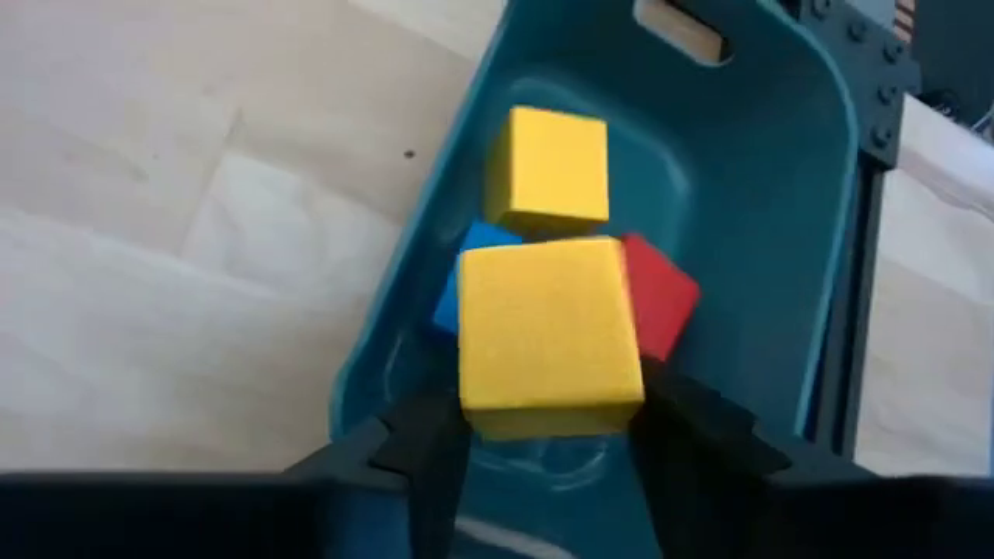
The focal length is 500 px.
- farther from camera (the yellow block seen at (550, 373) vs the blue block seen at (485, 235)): The blue block
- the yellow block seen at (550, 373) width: 30 millimetres
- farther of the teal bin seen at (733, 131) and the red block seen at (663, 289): The teal bin
